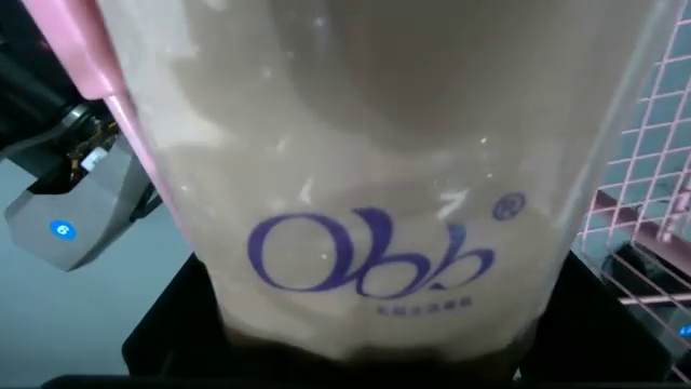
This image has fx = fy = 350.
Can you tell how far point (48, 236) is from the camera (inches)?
27.1 in, roughly.
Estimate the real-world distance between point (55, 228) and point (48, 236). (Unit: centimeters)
Close to 2.7 cm.
